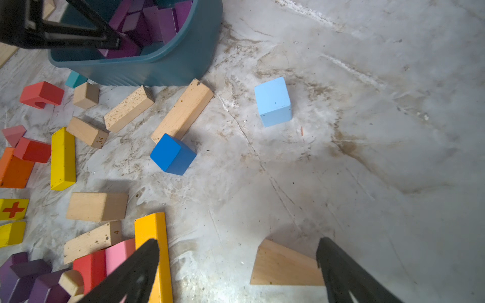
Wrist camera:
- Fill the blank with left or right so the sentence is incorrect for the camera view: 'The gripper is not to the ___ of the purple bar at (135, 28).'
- right
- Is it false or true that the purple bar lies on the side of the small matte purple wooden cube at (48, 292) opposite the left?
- true
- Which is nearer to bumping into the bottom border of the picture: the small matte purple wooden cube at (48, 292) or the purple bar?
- the small matte purple wooden cube
